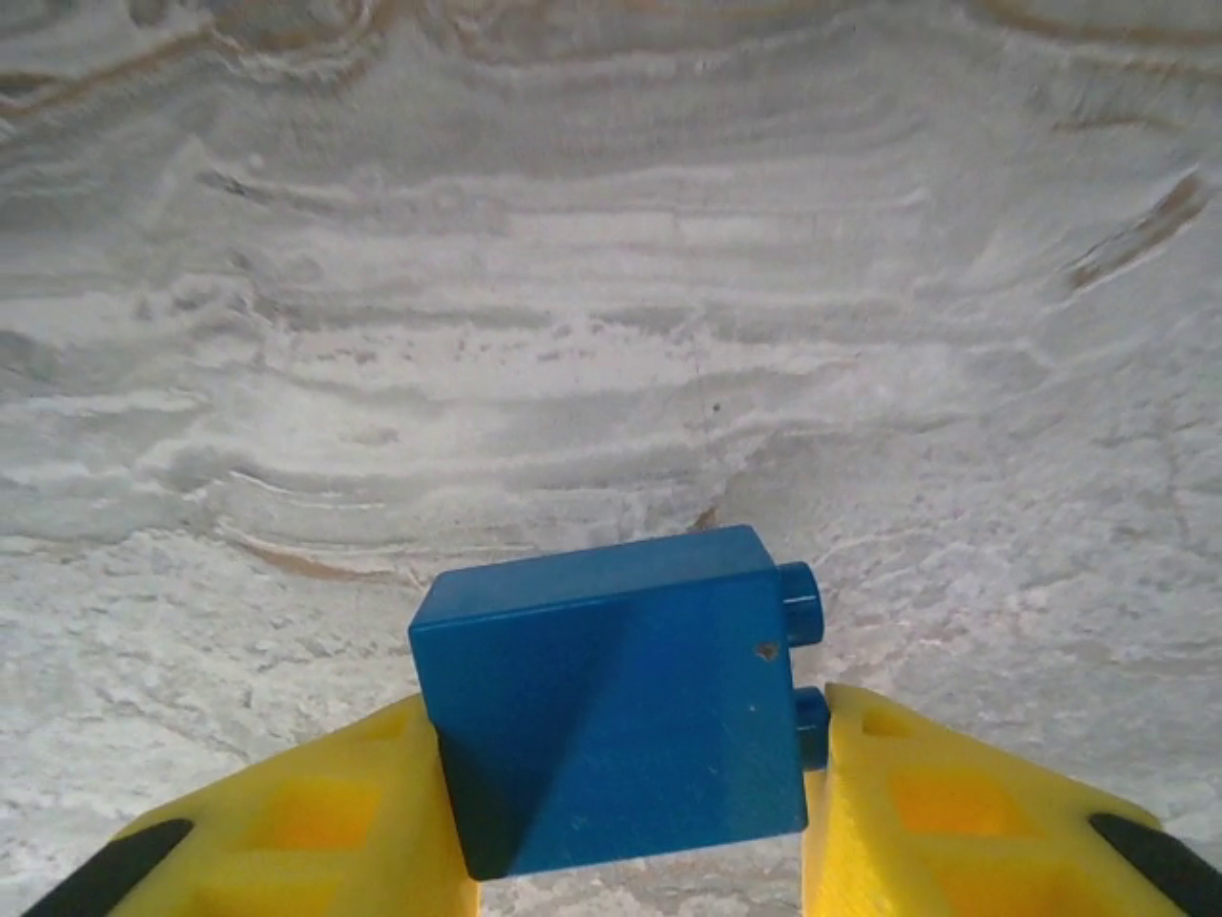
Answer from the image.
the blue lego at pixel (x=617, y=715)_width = 0.037 metres
